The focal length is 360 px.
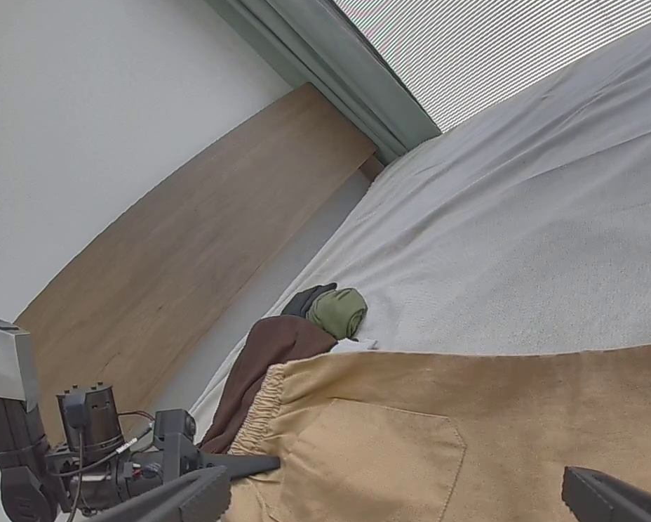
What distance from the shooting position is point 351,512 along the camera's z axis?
22.3cm

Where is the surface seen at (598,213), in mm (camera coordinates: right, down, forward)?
(265, -52, 296)

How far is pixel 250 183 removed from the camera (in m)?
1.164

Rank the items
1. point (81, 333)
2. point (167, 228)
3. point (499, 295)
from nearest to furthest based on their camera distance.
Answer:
point (499, 295), point (81, 333), point (167, 228)

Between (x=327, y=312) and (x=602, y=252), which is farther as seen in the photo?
(x=327, y=312)

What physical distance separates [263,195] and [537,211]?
0.918 metres

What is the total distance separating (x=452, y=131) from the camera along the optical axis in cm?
110.3

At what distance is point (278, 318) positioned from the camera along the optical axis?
64.3cm

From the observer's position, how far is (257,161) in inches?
47.08

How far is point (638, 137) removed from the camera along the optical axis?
0.327 meters

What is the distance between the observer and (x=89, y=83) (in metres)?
1.035

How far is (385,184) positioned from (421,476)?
1.041 meters

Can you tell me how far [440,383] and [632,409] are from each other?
13.8 centimetres

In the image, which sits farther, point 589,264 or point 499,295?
point 499,295

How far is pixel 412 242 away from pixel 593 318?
398 millimetres

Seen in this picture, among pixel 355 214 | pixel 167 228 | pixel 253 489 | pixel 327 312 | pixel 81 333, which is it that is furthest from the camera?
pixel 355 214

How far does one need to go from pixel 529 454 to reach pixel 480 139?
31.57 inches

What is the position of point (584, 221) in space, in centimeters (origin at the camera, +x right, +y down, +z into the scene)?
(25.5, -4.4, 30.4)

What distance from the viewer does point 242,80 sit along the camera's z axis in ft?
4.380

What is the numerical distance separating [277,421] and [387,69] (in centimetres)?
131.9

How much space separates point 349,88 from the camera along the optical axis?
1.290 metres

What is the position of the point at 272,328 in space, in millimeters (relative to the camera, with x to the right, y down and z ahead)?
(-93, 115, 631)
